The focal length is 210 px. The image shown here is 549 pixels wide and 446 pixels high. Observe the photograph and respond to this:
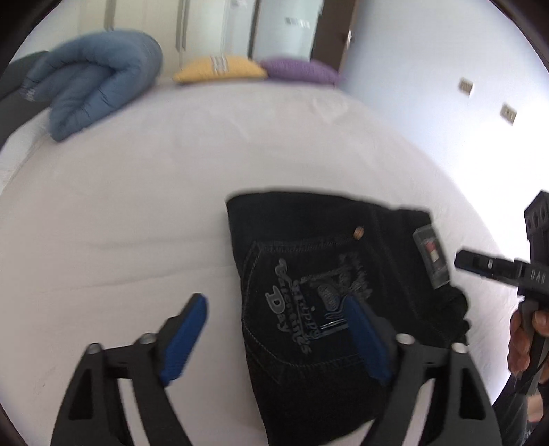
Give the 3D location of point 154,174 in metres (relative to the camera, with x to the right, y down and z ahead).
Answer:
(-0.213, -0.089, 0.333)

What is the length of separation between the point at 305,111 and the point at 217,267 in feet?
1.96

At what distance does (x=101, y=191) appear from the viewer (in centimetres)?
29.3

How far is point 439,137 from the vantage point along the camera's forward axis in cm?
124.8

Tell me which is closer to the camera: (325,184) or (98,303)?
(98,303)

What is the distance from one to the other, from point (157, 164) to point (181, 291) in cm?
26.5

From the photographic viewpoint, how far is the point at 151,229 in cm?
25.7

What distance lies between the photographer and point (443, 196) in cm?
41.8

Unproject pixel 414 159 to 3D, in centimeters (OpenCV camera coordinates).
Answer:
(41.9, -19.7, 52.5)

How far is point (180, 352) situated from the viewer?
0.07 meters

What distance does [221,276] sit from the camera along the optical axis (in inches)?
9.20

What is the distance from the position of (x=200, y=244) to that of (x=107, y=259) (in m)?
0.13

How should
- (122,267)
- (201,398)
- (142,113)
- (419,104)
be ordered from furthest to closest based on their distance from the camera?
1. (419,104)
2. (142,113)
3. (122,267)
4. (201,398)

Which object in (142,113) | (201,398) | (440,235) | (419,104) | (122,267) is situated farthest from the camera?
(419,104)

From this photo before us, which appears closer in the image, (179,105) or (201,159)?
(201,159)

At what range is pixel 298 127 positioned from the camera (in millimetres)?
521

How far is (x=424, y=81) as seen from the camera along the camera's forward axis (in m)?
1.23

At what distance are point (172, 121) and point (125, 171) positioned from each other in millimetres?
243

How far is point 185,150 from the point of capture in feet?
1.29

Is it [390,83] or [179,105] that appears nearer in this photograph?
[179,105]

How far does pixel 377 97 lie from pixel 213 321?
256.0 cm

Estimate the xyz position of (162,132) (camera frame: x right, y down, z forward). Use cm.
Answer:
(-27.7, -23.0, 44.9)

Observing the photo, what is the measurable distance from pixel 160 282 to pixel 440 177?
0.70 m
